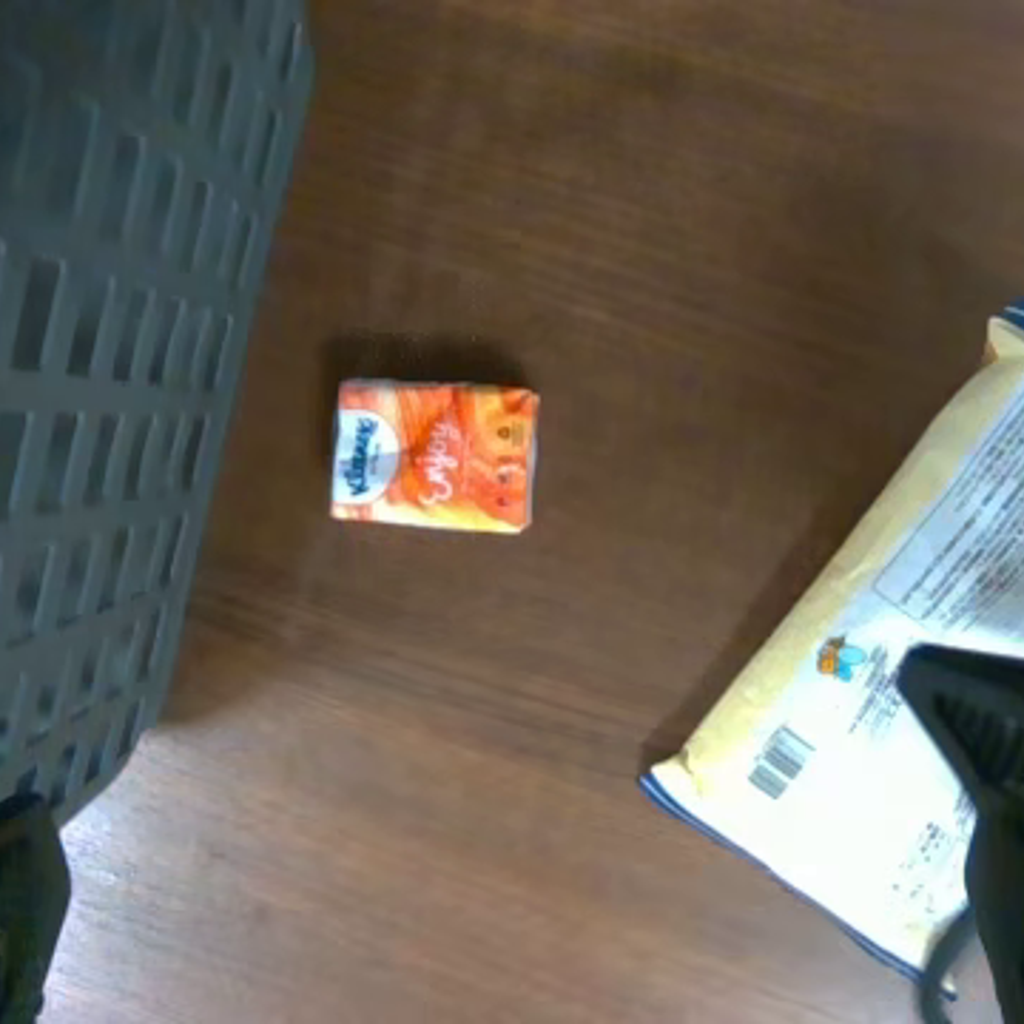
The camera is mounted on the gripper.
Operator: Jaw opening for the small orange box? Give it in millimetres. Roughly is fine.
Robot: 52 mm
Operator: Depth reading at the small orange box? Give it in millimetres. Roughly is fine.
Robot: 342 mm
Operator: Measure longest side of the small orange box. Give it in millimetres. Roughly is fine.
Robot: 74 mm
